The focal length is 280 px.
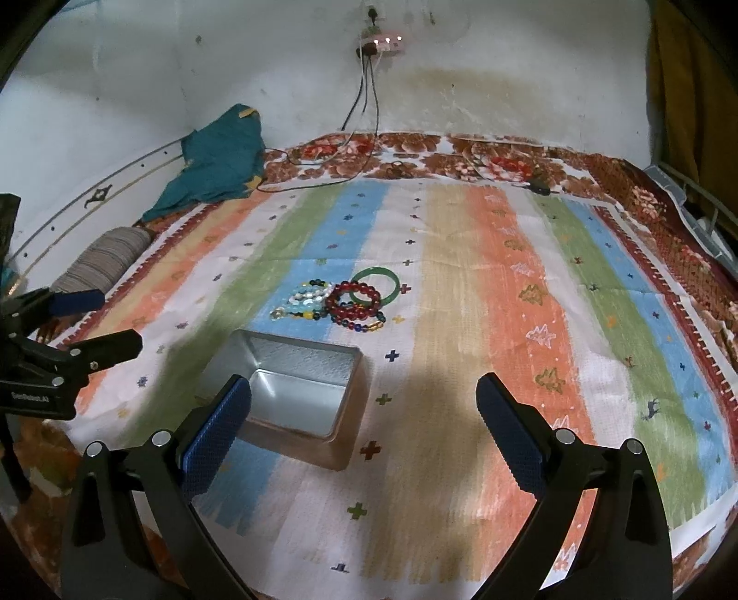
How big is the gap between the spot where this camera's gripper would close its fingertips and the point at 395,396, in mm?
156

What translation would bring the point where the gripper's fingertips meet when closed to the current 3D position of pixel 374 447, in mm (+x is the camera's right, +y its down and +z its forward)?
(4, 93, 99)

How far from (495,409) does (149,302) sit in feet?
1.913

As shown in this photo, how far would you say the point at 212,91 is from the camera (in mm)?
877

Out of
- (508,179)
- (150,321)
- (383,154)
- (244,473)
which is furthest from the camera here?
(383,154)

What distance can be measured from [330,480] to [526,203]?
69.6cm

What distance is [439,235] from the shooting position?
49.6 centimetres

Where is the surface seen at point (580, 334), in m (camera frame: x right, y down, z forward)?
(0.280, 0.043, 0.298)

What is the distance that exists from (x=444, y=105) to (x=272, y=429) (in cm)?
106.7

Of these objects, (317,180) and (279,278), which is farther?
(317,180)

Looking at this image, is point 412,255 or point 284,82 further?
point 284,82

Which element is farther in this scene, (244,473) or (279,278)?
(279,278)

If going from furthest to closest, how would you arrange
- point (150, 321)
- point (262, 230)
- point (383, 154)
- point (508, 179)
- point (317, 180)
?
1. point (383, 154)
2. point (317, 180)
3. point (508, 179)
4. point (262, 230)
5. point (150, 321)

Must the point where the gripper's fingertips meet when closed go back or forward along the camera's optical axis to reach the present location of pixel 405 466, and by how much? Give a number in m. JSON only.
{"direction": "forward", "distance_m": 0.082}

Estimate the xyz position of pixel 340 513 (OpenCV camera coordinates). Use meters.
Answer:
(-0.022, 0.170, 0.180)

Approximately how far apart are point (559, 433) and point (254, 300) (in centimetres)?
41.3

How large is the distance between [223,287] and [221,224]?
1.010ft

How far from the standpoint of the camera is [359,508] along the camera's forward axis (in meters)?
0.183

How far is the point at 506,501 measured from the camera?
0.173 meters

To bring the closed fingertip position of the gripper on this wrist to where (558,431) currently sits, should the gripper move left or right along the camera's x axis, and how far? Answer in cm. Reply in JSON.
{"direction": "right", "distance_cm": 5.5}

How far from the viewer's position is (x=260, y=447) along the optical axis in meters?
0.233

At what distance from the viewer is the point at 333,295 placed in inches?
15.69

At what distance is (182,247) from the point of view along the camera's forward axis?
58.8 cm

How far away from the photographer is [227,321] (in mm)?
374

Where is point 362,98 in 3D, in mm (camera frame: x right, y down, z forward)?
(-22, -753, 856)

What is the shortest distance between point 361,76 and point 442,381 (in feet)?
3.428

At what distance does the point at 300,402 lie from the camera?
272 mm
